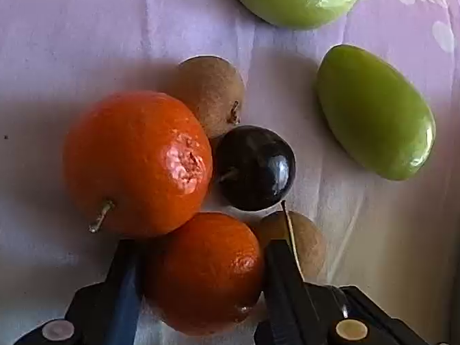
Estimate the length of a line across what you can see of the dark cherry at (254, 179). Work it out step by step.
Real size: about 2.7 cm
Edge pixels: (254, 126), (254, 211)
Apparent size = 211 - 126 = 85 px
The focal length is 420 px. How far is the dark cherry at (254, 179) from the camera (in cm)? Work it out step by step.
Depth = focal length * real size / apparent size = 420 * 2.7 / 85 = 13.3 cm
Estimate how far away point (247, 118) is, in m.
0.15
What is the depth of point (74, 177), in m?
0.10
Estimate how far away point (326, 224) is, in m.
0.15
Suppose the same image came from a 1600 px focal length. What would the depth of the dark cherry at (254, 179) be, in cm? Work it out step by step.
Depth = focal length * real size / apparent size = 1600 * 2.7 / 85 = 50.8 cm
